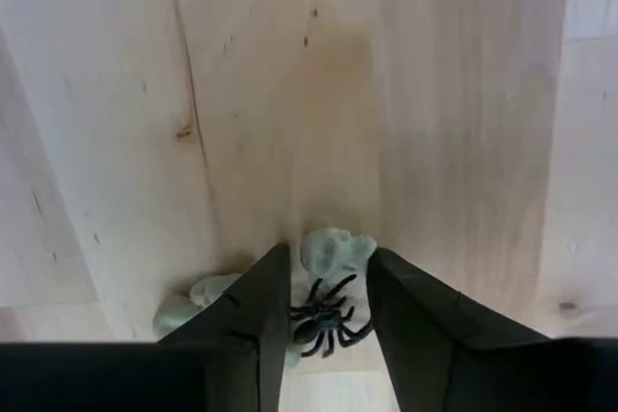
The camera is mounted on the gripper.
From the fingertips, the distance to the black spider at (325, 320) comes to 17 mm.
